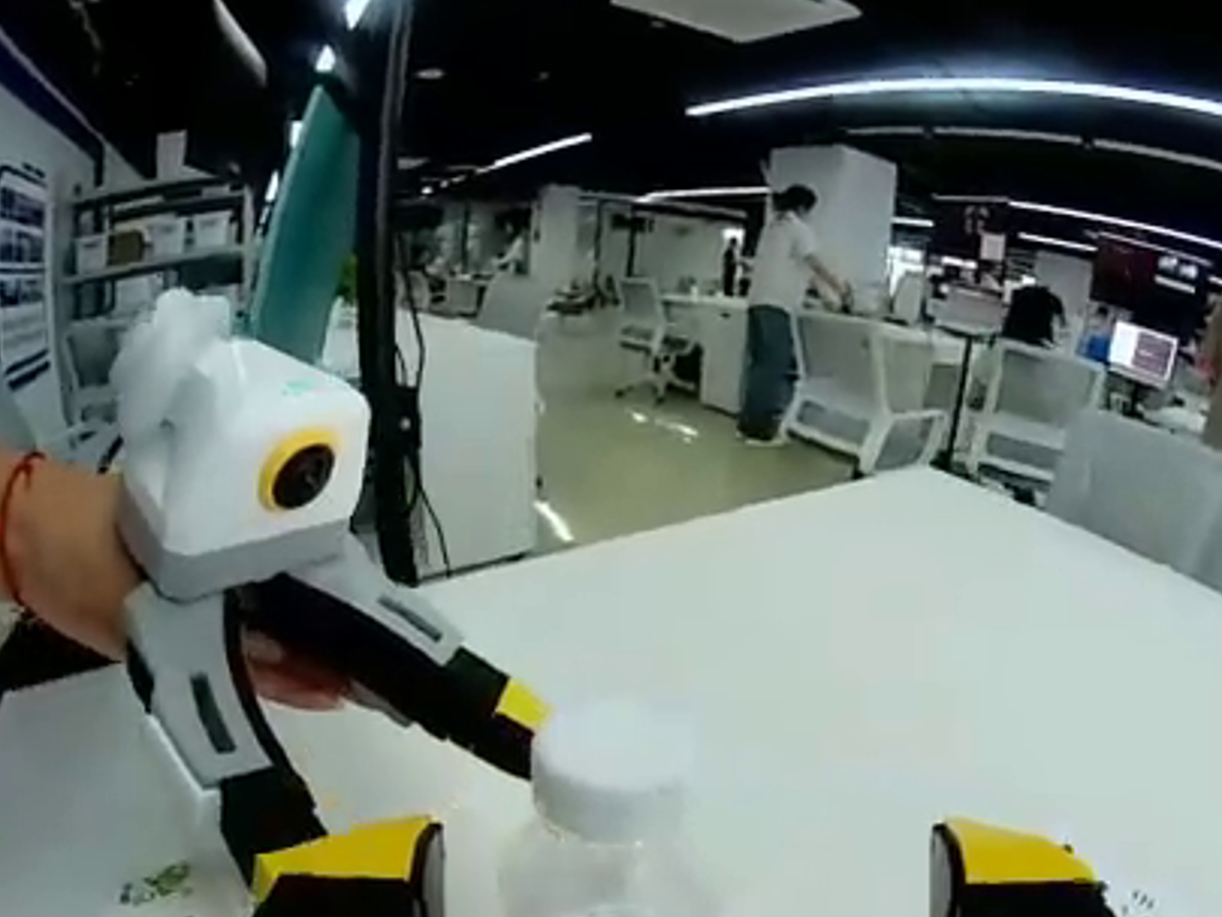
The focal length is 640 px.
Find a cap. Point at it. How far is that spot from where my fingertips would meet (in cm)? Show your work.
Where the fingertips would meet: at (726, 803), depth ≈ 12.8 cm
Cap: at (611, 758), depth ≈ 11.9 cm
Forward = object depth - fingertip depth = 11.9 - 12.8 = -0.9 cm
Right of the fingertips ≈ -2.4 cm
Down from the fingertips ≈ -1.3 cm
Distance = √(forward² + right² + down²) = √((-0.9)² + (-2.4)² + (-1.3)²) = 2.9 cm
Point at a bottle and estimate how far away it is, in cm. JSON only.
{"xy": [611, 912], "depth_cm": 12.6}
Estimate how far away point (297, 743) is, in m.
0.33
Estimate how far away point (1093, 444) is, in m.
0.82
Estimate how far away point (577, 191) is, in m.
4.88
